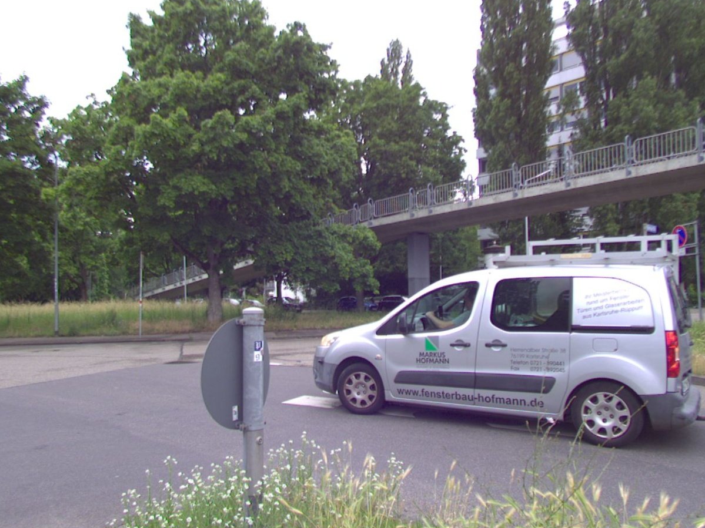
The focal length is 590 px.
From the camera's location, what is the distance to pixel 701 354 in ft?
17.2

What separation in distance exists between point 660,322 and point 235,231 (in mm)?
18654

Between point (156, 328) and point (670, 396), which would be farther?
point (156, 328)

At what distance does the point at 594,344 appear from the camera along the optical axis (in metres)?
5.61

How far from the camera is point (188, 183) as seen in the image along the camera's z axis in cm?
1888

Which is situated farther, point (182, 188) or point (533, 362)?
point (182, 188)

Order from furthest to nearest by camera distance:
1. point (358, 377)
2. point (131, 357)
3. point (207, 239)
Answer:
point (207, 239) > point (131, 357) > point (358, 377)

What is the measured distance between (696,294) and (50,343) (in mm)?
21524

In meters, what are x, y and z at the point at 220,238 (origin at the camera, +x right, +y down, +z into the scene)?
(-4.96, -0.95, 21.88)

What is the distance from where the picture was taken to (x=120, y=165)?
18.8 meters

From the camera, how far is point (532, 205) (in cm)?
2490

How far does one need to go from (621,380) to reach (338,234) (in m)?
21.9

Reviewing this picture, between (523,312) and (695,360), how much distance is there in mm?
1559

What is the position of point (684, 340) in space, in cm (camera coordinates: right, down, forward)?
(290, 65, 528)

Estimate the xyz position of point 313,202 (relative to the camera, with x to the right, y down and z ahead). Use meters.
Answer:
(-1.81, -2.64, 26.39)

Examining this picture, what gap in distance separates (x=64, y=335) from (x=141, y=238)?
208 inches

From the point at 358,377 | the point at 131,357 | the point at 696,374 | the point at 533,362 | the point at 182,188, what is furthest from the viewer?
the point at 182,188

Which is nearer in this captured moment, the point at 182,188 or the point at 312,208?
the point at 182,188

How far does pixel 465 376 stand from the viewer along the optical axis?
6.25 meters

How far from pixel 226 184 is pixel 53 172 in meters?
10.7

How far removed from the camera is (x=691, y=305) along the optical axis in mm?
5361

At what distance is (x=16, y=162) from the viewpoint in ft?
68.3

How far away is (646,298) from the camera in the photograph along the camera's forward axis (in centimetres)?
552
